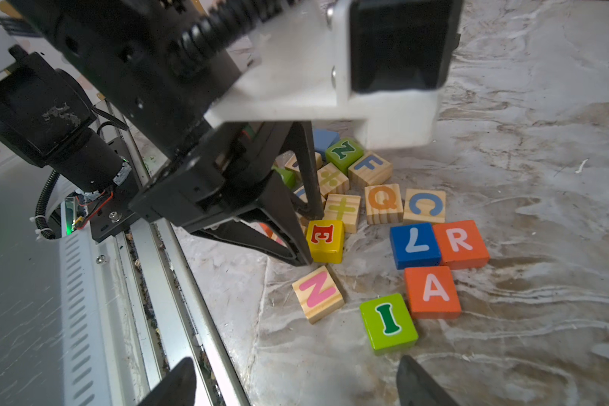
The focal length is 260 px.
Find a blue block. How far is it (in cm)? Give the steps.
Pixel: (414, 245)
Edges: (392, 249), (437, 243)
Apparent size = √((437 - 392)² + (249 - 243)²) = 45 px
Real size ≈ 3.2 cm
Distance from the camera = focal length × real size / apparent size = 260 × 3.2 / 45 = 18.5 cm
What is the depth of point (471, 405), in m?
0.147
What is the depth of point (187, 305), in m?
0.231
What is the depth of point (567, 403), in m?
0.138
